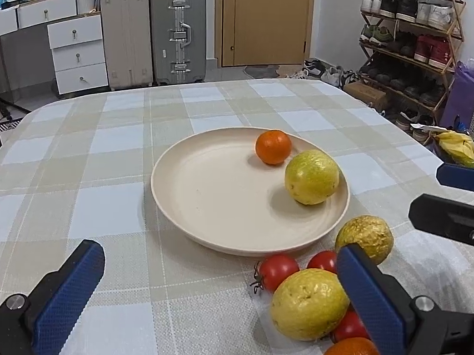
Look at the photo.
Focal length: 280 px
(1) If each object's y is its pixel distance from the top edge of the image, which is nearer zero, the red tomato at x=324, y=261 or the small orange at x=273, y=146?
Solution: The small orange
(2) To make 'the red tomato at x=324, y=261 is ___ the camera than the small orange at x=273, y=146' true, which would you put in the blank, closer to or farther from?
Solution: Closer to
(3) Pushing it toward the image centre, which direction does the red tomato at x=324, y=261 go: right or left?
Solution: Left
